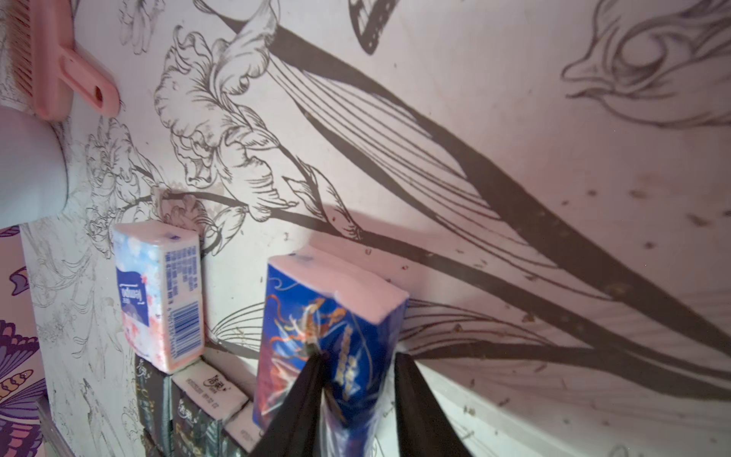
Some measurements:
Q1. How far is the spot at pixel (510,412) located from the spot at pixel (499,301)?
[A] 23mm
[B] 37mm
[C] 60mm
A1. [B]

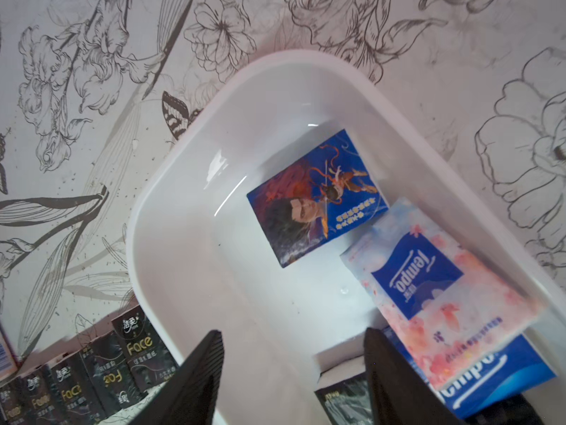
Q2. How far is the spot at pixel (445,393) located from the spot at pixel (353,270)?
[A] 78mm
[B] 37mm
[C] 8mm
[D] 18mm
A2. [A]

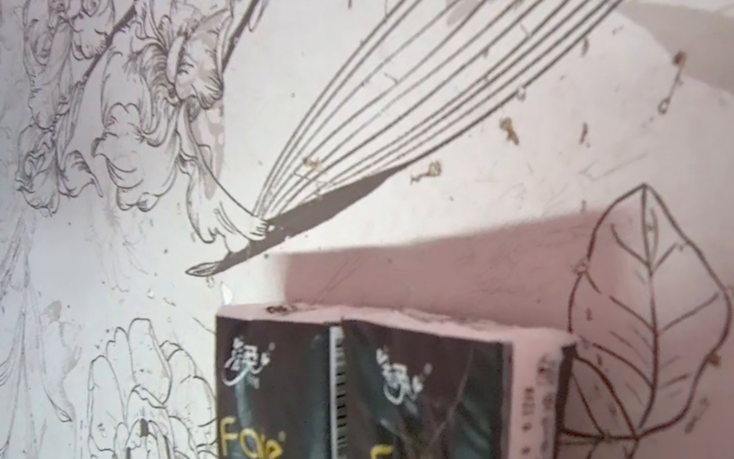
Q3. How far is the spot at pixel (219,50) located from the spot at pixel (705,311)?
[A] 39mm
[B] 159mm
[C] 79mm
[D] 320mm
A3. [B]

